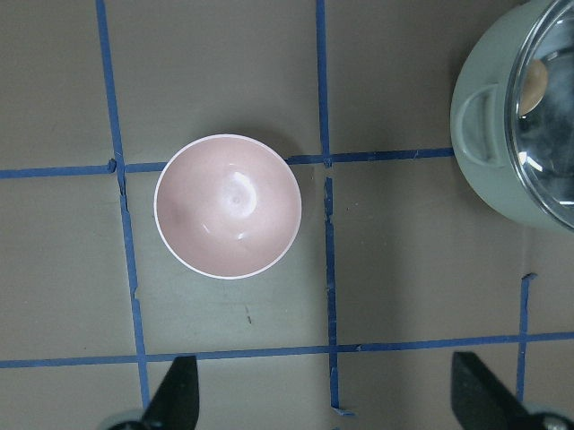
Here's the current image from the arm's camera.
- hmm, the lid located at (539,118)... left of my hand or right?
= right
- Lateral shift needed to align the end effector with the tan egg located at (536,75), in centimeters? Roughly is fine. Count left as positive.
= -22
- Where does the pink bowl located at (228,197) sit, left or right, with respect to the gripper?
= left
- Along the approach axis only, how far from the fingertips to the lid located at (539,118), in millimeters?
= 292
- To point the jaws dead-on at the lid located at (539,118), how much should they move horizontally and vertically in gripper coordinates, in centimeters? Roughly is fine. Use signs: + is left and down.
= -25, -13
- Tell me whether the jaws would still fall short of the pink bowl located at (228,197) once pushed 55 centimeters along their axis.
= nope
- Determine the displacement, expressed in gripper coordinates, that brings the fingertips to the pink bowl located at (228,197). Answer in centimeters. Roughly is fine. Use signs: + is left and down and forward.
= 8, -5, 33
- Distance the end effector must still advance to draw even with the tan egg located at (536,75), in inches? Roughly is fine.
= 10
